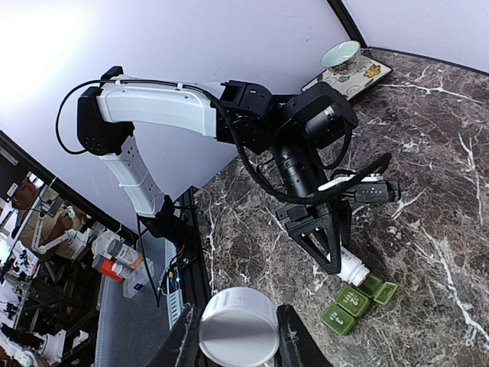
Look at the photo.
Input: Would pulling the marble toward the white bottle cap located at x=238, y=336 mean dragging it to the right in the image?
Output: no
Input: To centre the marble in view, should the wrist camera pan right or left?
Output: right
